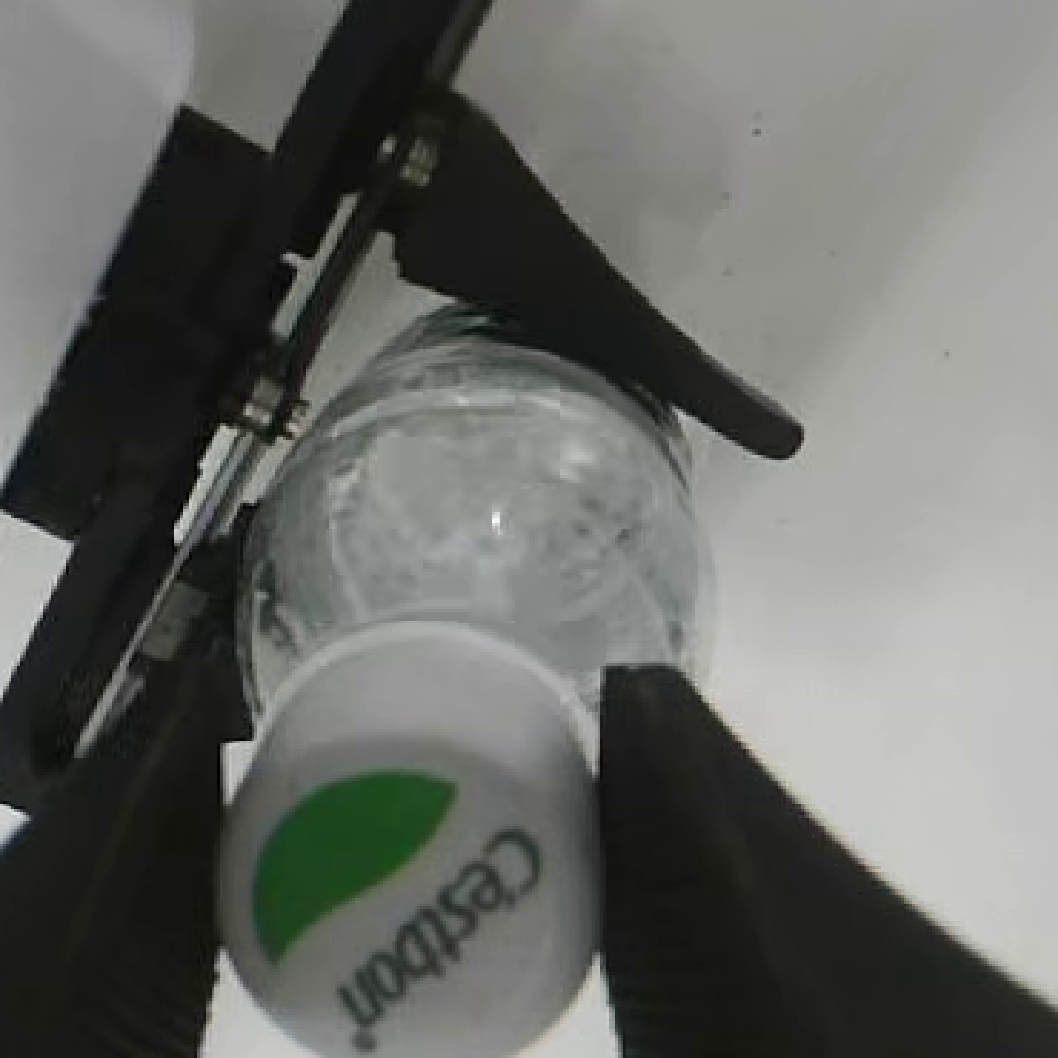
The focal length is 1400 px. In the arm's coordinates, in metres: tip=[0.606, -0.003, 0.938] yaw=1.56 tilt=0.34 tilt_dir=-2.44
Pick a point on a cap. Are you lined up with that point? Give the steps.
Cap: pixel (410, 887)
Going straight down, the gripper lands at: (417, 774)
Gap right in the image ≈ 0.006 m
Gap up in the image ≈ 0.004 m
Image right, in the arm's axes = (cos(yaw), sin(yaw)) = (cos(1.56), sin(1.56)) = (0.011, 1.000)
Image up, in the arm's axes = (-sin(yaw), cos(yaw)) = (-1.000, 0.011)
Move = gap right × image right + gap up × image up = 0.006 × (0.011, 1.000) + 0.004 × (-1.000, 0.011) = (-0.004, 0.006) m
Goal = tip + move = (0.606, -0.003) + (-0.004, 0.006) = (0.602, 0.003) m
Distance to move = √((-0.004)² + 0.006²) = 0.007 m
Lined up (within 0.02 m)? 0.007 < 0.02, so yes
